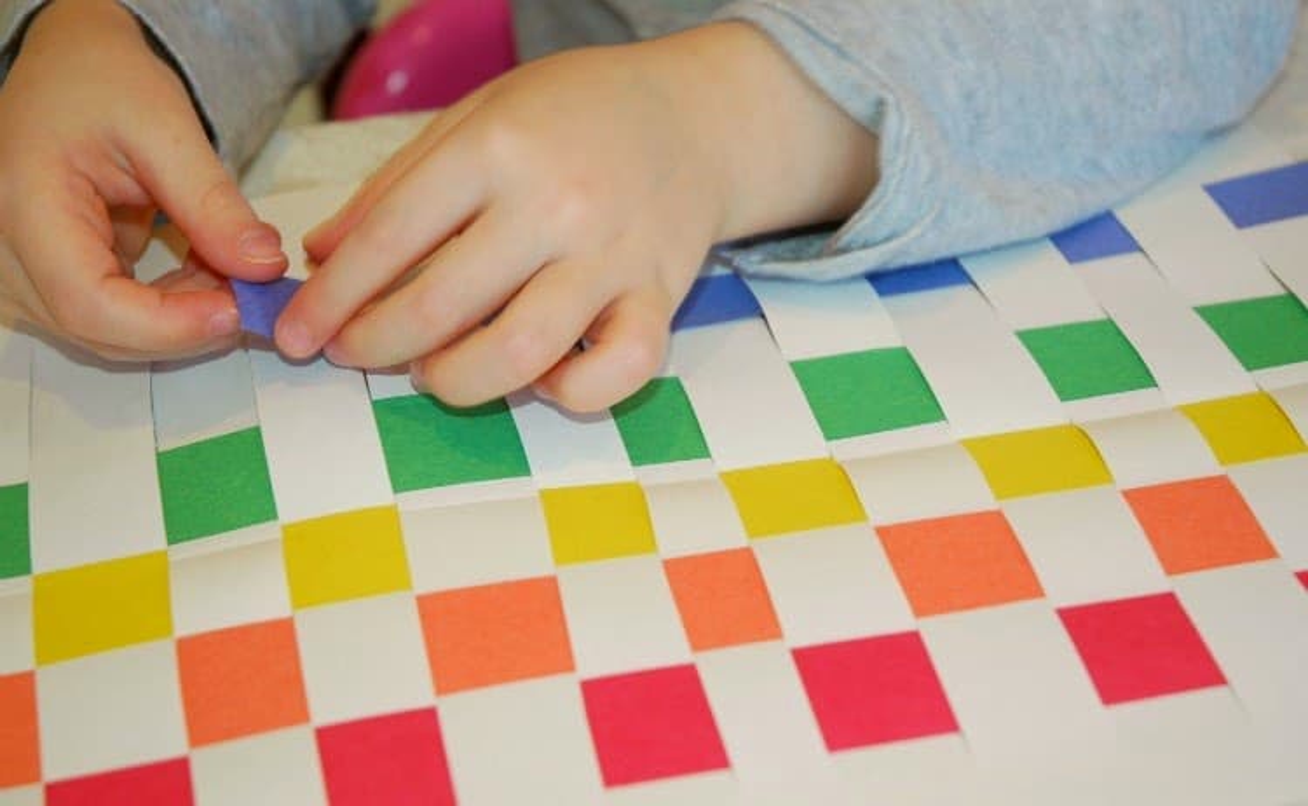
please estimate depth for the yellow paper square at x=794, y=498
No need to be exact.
I'd estimate 15 in.
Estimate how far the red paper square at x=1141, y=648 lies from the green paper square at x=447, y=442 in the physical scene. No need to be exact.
Roughly 5 in in a straight line.
